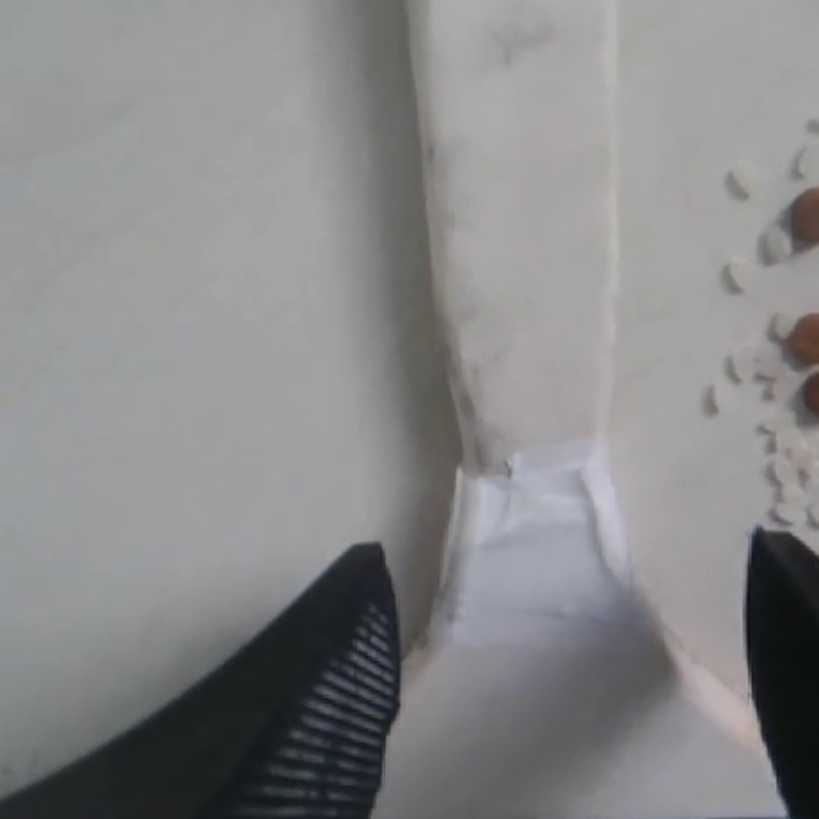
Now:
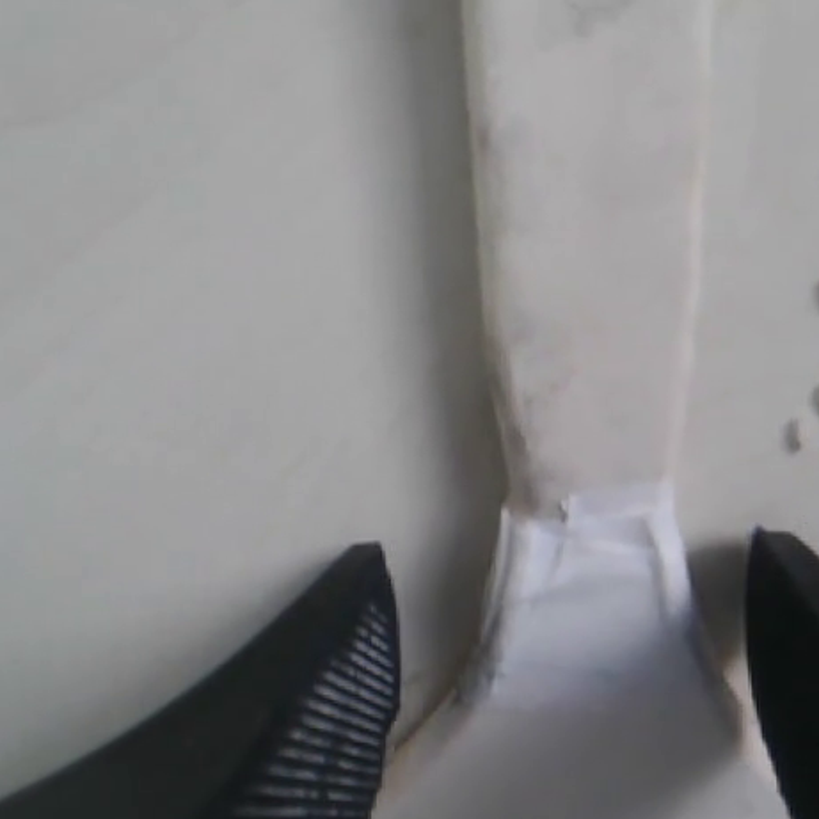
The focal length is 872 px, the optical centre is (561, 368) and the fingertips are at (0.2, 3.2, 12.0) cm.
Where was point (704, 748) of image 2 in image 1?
[645, 682]
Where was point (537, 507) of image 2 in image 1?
[486, 465]
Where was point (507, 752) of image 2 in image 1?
[469, 690]
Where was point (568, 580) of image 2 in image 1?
[515, 528]
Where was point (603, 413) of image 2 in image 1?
[539, 379]
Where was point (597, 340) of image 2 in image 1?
[532, 317]
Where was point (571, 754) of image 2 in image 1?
[526, 690]
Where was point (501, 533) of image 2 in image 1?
[456, 490]
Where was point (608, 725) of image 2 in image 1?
[558, 662]
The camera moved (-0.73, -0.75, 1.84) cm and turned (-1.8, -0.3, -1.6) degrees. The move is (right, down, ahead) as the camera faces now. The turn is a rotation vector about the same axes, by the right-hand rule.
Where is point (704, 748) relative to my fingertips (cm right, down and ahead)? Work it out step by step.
Match in image 1: (645, 682)
Lens distortion: small
Corrected for the turn = (645, 682) rotated by (1.8, 0.3, 1.6) degrees = (640, 654)
Disparity in y = 654 − 748 = -94 px
Pixels from centre = 654 − 368 = 286 px
Depth = (focal length × move down − pixels from centre × move ahead) ÷ disparity = (872 × (-0.75) − 286 × 1.84) ÷ (-94) = (-654 − 526.24) ÷ (-94) = -1180.24 ÷ (-94) = 12.6 cm
Right of the camera = (x − centre x) × depth ÷ focal length = (704 − 561) × 12.6 ÷ 872 = 2.1 cm
Down from the camera = (y − centre y) × depth ÷ focal length = (748 − 368) × 12.6 ÷ 872 = 5.5 cm
Offset = (right, down, depth) − fingertips = (2.1, 5.5, 12.6) − (0.2, 3.2, 12.0) = (1.9, 2.3, 0.6) cm
Between the fingers? no
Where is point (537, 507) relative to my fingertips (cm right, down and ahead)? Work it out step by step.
Match in image 1: (486, 465)
Lens distortion: small
Corrected for the turn = (486, 465) rotated by (1.8, 0.3, 1.6) degrees = (489, 435)
Disparity in y = 435 − 507 = -72 px
Pixels from centre = 435 − 368 = 67 px
Depth = (focal length × move down − pixels from centre × move ahead) ÷ disparity = (872 × (-0.75) − 67 × 1.84) ÷ (-72) = (-654 − 123.28) ÷ (-72) = -777.28 ÷ (-72) = 10.8 cm
Right of the camera = (x − centre x) × depth ÷ focal length = (537 − 561) × 10.8 ÷ 872 = -0.3 cm
Down from the camera = (y − centre y) × depth ÷ focal length = (507 − 368) × 10.8 ÷ 872 = 1.7 cm
Offset = (right, down, depth) − fingertips = (-0.3, 1.7, 10.8) − (0.2, 3.2, 12.0) = (-0.5, -1.5, -1.2) cm
Between the fingers? maybe
